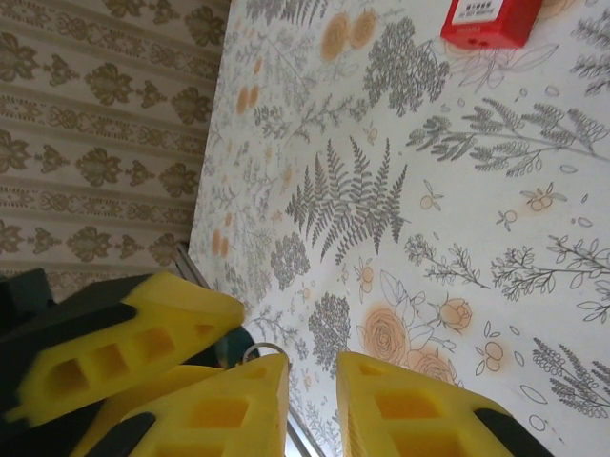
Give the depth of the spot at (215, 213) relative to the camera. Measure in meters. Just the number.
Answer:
0.558
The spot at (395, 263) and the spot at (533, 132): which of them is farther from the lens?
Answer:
spot at (395, 263)
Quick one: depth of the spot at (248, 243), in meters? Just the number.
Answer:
0.442
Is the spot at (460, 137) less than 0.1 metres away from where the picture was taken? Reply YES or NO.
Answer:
NO
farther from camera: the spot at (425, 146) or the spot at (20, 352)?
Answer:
spot at (425, 146)
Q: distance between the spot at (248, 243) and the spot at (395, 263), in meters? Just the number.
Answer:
0.241
